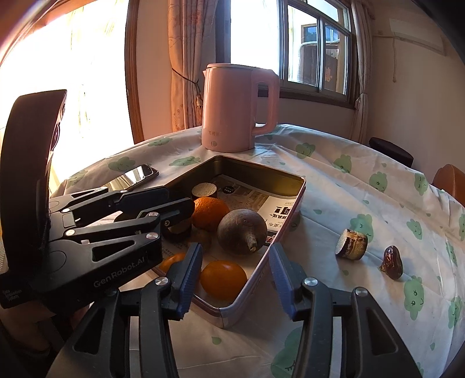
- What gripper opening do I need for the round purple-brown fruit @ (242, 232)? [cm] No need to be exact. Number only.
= 5
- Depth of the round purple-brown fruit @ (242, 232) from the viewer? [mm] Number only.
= 154
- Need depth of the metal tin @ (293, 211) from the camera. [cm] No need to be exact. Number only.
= 18
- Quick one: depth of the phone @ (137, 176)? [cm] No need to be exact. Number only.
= 31
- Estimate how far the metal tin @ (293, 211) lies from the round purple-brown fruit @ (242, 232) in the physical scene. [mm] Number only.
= 63
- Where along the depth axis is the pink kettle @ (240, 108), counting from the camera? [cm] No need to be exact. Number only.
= 36
